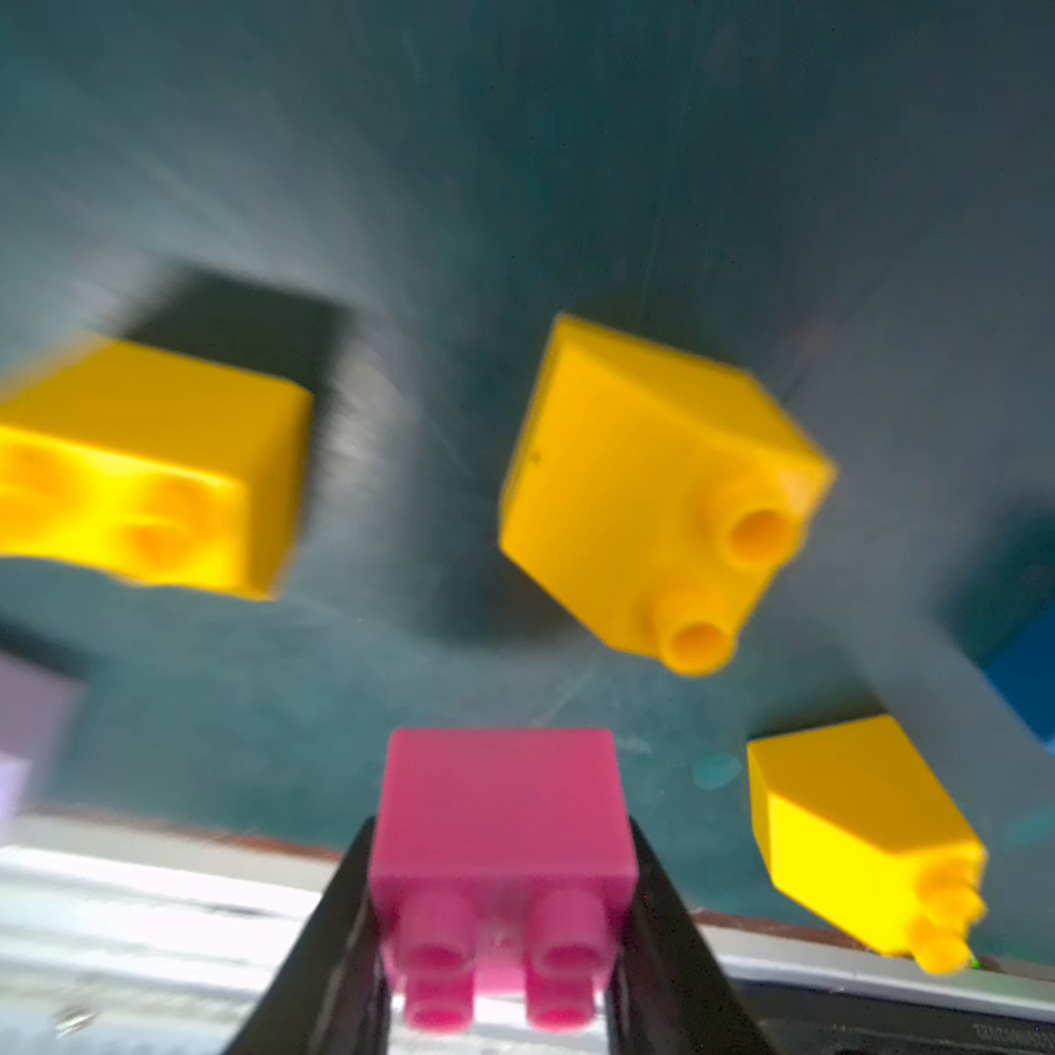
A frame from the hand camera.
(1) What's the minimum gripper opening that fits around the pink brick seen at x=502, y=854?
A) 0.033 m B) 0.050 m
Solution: A
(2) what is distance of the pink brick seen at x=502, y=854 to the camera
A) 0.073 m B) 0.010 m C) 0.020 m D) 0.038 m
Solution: A
